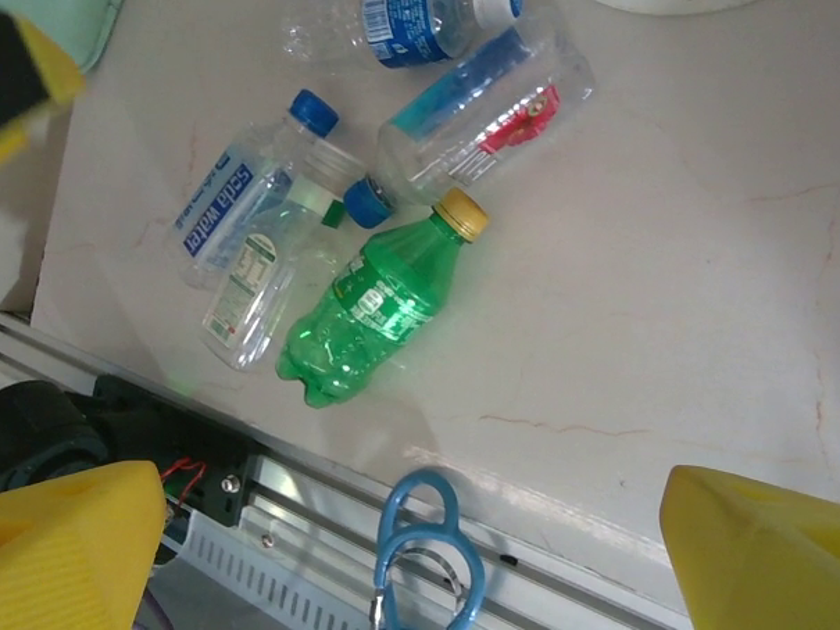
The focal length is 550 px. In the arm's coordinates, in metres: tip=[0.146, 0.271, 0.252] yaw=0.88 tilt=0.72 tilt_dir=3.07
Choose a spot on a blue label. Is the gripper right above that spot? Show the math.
Blue label: pixel (242, 200)
Spot straight below the gripper: (605, 397)
Gap right in the image ≈ -0.222 m
Gap up in the image ≈ 0.126 m
Image right, in the arm's axes = (cos(yaw), sin(yaw)) = (cos(0.88), sin(0.88)) = (0.637, 0.771)
Image up, in the arm's axes = (-sin(yaw), cos(yaw)) = (-0.771, 0.637)
Move = gap right * image right + gap up * image up = -0.222 * (0.637, 0.771) + 0.126 * (-0.771, 0.637) = (-0.239, -0.091) m
Goal = tip + move = (0.146, 0.271) + (-0.239, -0.091) = (-0.093, 0.180) m
Distance to move = sqrt((-0.239)^2 + (-0.091)^2) = 0.256 m
Lined up (within 0.02 m)? 0.256 >= 0.02, so no
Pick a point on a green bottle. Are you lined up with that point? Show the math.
Green bottle: pixel (374, 304)
Spot straight below the gripper: (605, 397)
Gap right in the image ≈ -0.115 m
Gap up in the image ≈ 0.051 m
Image right, in the arm's axes = (cos(yaw), sin(yaw)) = (cos(0.88), sin(0.88)) = (0.637, 0.771)
Image up, in the arm's axes = (-sin(yaw), cos(yaw)) = (-0.771, 0.637)
Move = gap right * image right + gap up * image up = -0.115 * (0.637, 0.771) + 0.051 * (-0.771, 0.637) = (-0.113, -0.056) m
Goal = tip + move = (0.146, 0.271) + (-0.113, -0.056) = (0.033, 0.215) m
Distance to move = sqrt((-0.113)^2 + (-0.056)^2) = 0.126 m
Lined up (within 0.02 m)? 0.126 >= 0.02, so no
